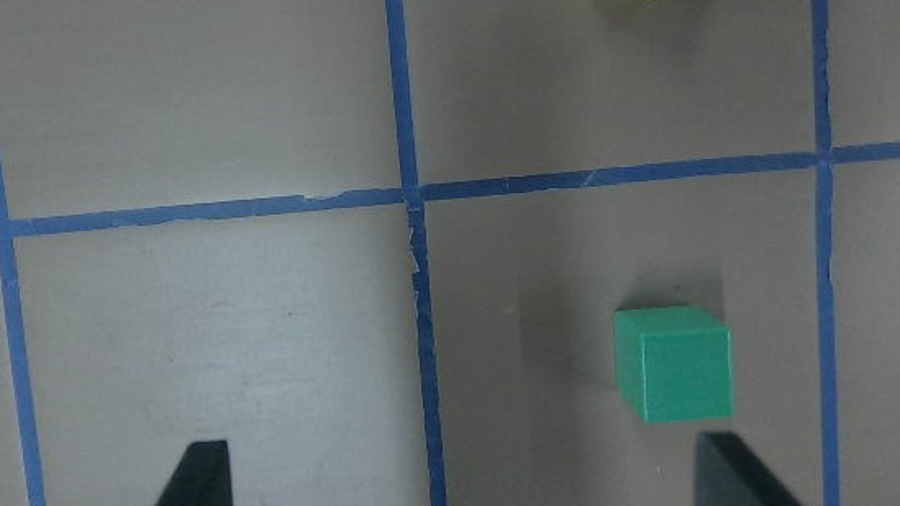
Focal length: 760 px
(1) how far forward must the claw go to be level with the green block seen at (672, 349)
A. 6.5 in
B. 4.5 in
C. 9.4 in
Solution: C.
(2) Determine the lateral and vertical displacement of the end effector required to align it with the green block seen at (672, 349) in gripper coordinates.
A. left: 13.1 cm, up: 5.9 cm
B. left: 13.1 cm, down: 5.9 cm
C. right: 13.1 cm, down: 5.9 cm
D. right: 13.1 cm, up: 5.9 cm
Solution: C.
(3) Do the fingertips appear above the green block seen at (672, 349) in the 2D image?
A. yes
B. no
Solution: B.
